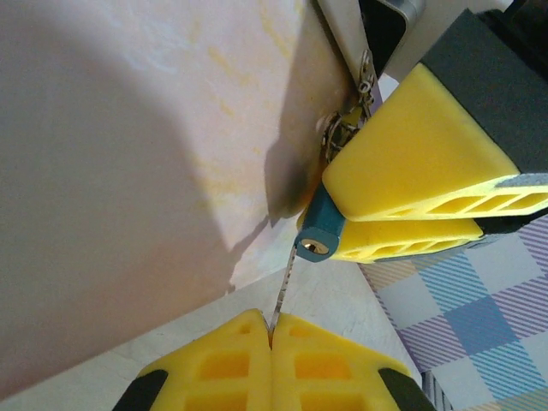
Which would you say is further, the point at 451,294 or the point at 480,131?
the point at 451,294

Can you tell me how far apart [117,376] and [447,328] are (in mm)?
630

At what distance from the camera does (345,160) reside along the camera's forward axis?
0.089 meters

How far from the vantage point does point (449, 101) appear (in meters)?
0.081

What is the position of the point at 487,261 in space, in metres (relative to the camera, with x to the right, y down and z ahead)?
(0.388, 0.098, 0.592)

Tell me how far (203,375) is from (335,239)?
46 mm

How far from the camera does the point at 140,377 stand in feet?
0.203

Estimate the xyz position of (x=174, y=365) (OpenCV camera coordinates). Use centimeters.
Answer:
(-1.9, 3.1, 6.6)

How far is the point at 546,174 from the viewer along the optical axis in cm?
7.6

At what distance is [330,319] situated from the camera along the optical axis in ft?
1.346

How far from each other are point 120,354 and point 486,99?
0.648 feet

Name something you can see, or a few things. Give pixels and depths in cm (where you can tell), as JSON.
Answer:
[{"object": "thin silvery key", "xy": [284, 289]}, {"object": "teal-blue padlock", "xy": [318, 229], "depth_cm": 9.0}]

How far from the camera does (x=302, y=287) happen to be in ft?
1.291

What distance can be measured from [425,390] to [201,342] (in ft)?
2.100

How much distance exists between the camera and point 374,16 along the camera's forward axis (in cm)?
13.9

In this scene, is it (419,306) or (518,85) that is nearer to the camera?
(518,85)

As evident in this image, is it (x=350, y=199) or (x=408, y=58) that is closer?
(x=350, y=199)

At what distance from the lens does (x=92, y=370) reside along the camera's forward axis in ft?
0.542
